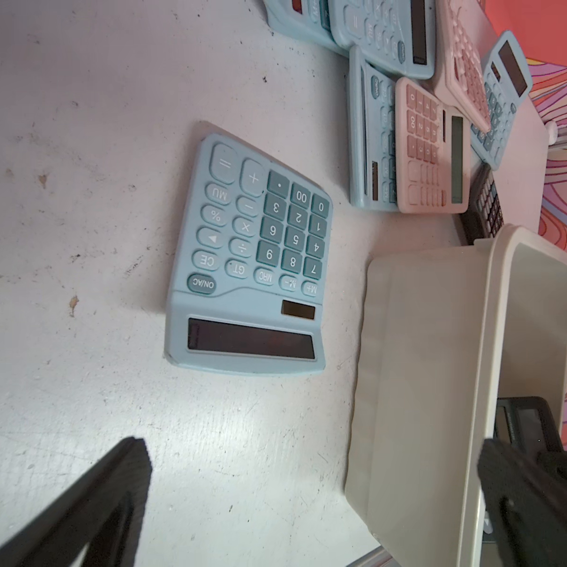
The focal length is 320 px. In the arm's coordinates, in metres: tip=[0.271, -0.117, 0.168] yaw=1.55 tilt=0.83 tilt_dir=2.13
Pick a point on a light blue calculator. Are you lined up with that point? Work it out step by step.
Light blue calculator: at (372, 87)
Going straight down, the gripper lands at: (195, 366)
Gap right in the picture ≈ 0.163 m
Gap up in the picture ≈ 0.199 m
Picture right, in the arm's axes = (cos(yaw), sin(yaw)) = (cos(1.55), sin(1.55)) = (0.021, 1.000)
Picture up, in the arm's axes = (-sin(yaw), cos(yaw)) = (-1.000, 0.021)
Move = gap right × picture right + gap up × picture up = 0.163 × (0.021, 1.000) + 0.199 × (-1.000, 0.021) = (-0.196, 0.167) m
Goal = tip + move = (0.271, -0.117) + (-0.196, 0.167) = (0.075, 0.050) m
Distance to move = √((-0.196)² + 0.167²) = 0.257 m
Lined up (within 0.02 m)? 0.257 ≥ 0.02, so no
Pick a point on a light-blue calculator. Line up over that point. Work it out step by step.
Light-blue calculator: at (390, 28)
Going straight down, the gripper lands at: (195, 366)
Gap right in the picture ≈ 0.183 m
Gap up in the picture ≈ 0.254 m
Picture right, in the arm's axes = (cos(yaw), sin(yaw)) = (cos(1.55), sin(1.55)) = (0.021, 1.000)
Picture up, in the arm's axes = (-sin(yaw), cos(yaw)) = (-1.000, 0.021)
Move = gap right × picture right + gap up × picture up = 0.183 × (0.021, 1.000) + 0.254 × (-1.000, 0.021) = (-0.250, 0.188) m
Goal = tip + move = (0.271, -0.117) + (-0.250, 0.188) = (0.021, 0.071) m
Distance to move = √((-0.250)² + 0.188²) = 0.313 m
Already lined up (within 0.02 m)? 0.313 ≥ 0.02, so no
